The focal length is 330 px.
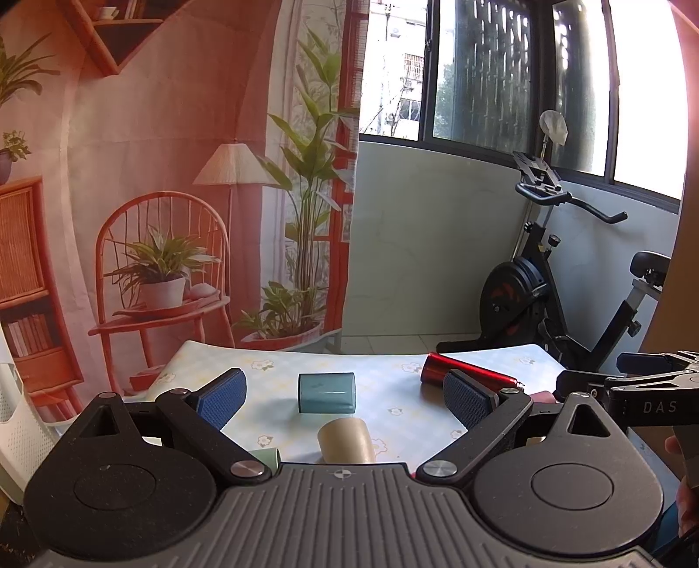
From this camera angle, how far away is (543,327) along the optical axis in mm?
1081

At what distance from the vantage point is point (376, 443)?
1.523 feet

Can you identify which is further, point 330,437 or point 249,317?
point 249,317

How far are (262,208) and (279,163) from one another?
0.537ft

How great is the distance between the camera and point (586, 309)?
1.237m

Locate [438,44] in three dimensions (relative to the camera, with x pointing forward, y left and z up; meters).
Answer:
(1.345, -0.527, 1.368)

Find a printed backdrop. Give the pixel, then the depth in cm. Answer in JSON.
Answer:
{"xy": [175, 175], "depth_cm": 81.8}

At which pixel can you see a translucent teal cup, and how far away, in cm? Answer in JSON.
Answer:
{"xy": [327, 392], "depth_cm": 49.3}

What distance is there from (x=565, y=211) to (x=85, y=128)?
6.658 feet

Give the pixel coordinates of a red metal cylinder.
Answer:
(441, 368)

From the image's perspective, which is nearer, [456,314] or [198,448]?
[198,448]

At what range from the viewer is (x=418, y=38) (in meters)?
1.345

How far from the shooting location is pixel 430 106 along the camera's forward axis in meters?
1.524

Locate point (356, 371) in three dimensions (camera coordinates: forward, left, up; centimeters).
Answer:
(62.8, -2.8, -15.0)

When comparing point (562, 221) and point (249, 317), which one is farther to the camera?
point (562, 221)

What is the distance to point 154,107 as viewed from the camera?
27.12 inches

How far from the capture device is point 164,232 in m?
0.869

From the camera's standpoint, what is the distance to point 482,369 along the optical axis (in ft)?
1.843

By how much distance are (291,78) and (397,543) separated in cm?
114.0

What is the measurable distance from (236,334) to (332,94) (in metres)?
0.949

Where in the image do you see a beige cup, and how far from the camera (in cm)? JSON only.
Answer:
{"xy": [346, 440], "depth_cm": 38.2}

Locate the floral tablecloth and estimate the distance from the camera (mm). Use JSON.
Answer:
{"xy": [393, 380], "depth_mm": 608}
